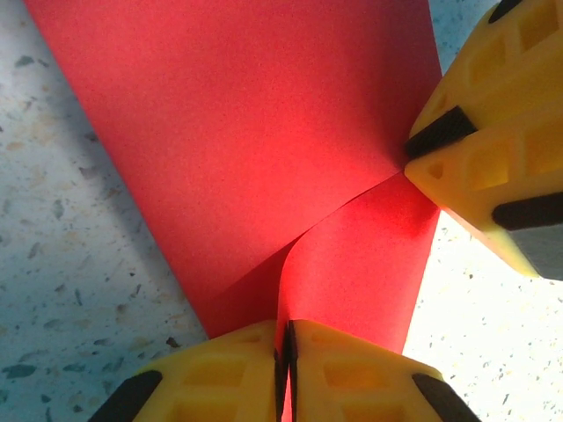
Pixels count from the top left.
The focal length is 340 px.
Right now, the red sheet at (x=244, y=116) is 6 centimetres from the gripper tips.
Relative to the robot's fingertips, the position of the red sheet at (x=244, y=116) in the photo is higher.
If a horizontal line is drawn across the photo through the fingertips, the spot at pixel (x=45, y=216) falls above it.
